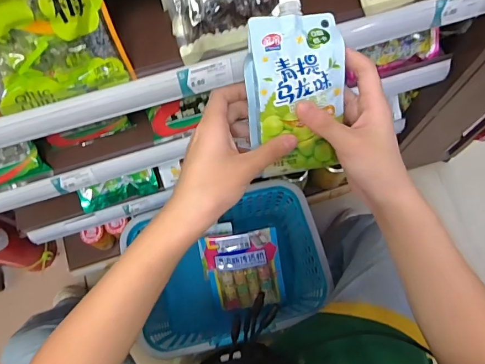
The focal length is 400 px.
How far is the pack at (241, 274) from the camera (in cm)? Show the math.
Edge pixels: (206, 274), (280, 263)
Real size ≈ 17.1 cm
Size in the image = √((280 − 206)² + (274 − 263)²) = 75 px
Depth = focal length × real size / size in the image = 400 × 17.1 / 75 = 91.2 cm
